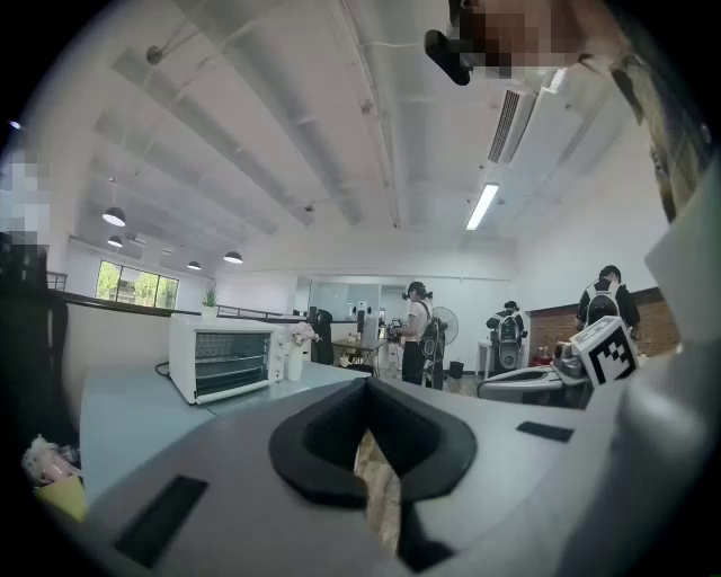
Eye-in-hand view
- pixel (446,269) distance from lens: 3.52 m
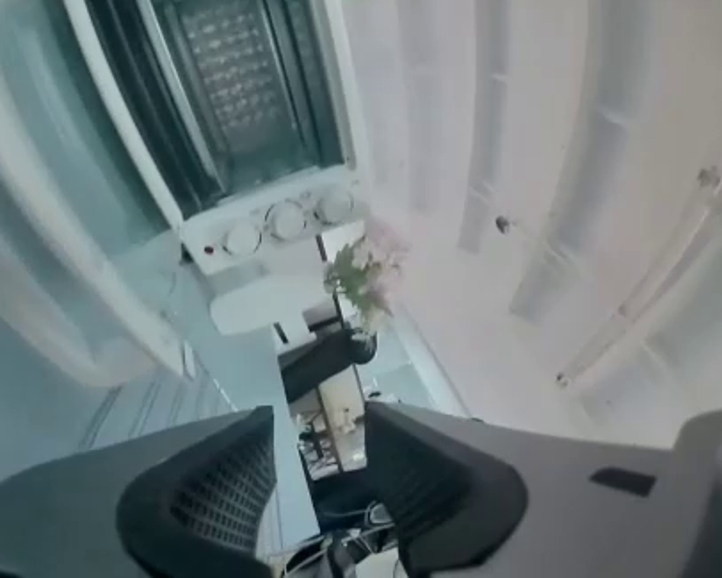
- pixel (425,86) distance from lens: 3.21 m
